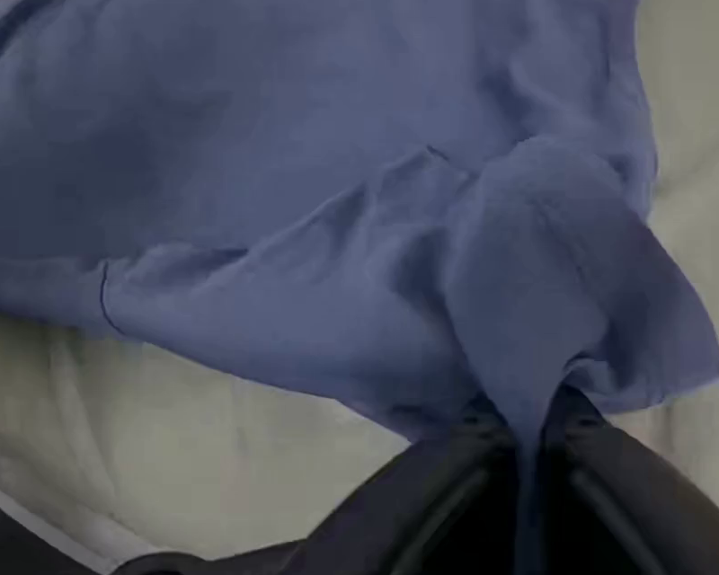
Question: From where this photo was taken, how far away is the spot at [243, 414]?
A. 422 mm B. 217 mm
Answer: B.

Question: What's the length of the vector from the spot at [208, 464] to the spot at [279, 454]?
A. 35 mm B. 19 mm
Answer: A.

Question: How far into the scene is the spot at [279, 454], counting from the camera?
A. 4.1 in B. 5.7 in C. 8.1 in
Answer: C.

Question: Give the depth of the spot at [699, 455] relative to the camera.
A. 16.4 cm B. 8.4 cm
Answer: A.

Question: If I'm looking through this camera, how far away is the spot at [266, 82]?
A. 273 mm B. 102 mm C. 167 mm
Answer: A.

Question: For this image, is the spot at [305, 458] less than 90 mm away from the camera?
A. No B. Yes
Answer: A.

